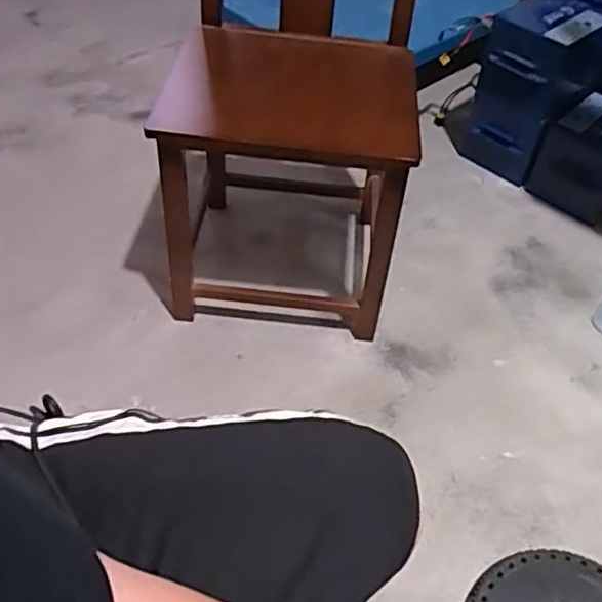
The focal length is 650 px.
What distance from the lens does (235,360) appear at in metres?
1.17

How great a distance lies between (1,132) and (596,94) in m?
1.44

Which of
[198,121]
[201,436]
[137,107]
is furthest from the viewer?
[137,107]

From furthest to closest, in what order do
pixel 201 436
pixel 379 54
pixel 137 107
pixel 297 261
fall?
1. pixel 137 107
2. pixel 297 261
3. pixel 379 54
4. pixel 201 436

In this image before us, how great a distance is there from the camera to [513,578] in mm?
535

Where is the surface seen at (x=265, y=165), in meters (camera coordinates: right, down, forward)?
(-0.077, -0.293, 1.380)

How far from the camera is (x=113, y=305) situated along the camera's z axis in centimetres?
122.6

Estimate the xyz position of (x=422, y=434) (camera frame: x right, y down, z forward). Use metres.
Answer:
(0.202, 0.220, 1.085)

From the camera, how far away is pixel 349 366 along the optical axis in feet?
3.84

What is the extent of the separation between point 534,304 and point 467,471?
42.7cm

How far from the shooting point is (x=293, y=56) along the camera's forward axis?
3.636 feet

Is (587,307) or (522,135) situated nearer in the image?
(587,307)

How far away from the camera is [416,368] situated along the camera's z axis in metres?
1.18

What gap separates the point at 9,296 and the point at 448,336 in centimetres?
82.9

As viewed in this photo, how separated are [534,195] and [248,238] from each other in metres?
0.73

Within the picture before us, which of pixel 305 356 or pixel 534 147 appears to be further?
pixel 534 147

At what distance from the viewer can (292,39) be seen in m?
1.12

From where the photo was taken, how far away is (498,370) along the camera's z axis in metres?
1.19

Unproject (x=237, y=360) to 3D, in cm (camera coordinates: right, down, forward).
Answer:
(-11.2, 10.4, 116.9)

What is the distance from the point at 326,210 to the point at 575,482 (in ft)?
2.46

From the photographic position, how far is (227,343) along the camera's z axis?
1.19 m

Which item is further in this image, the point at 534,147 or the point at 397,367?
the point at 534,147

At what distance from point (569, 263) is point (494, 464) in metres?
0.55
